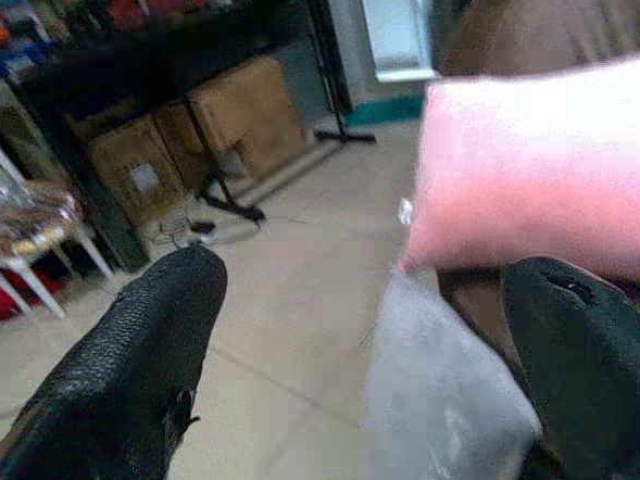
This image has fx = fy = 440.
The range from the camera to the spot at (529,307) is 9.0 cm.
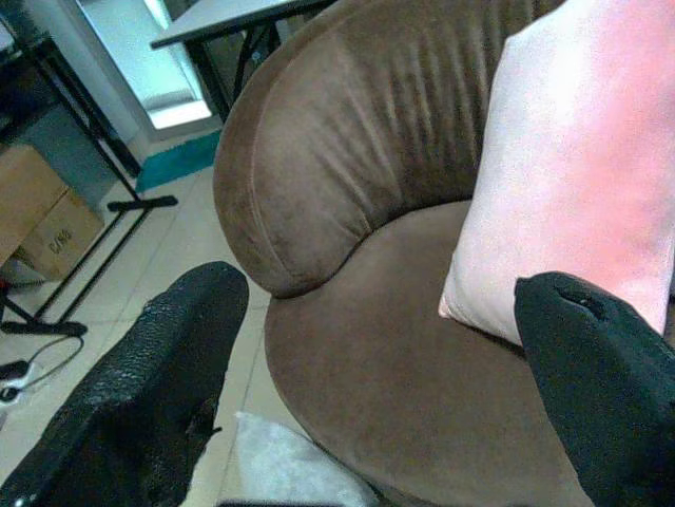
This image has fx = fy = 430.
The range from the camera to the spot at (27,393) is 129.9 cm.
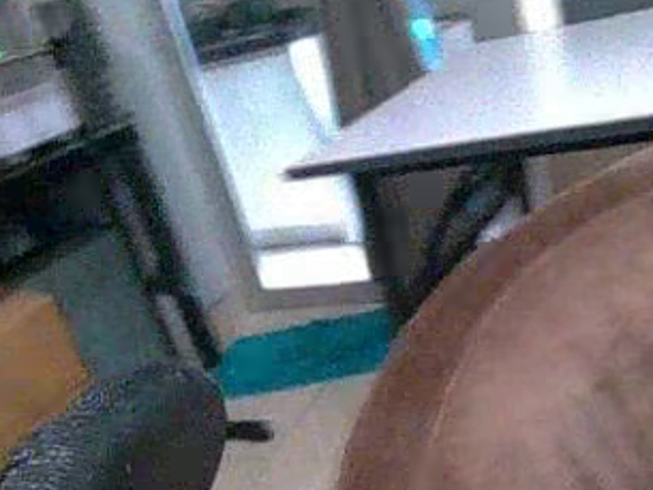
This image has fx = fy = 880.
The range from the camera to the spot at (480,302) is 67.1 cm.
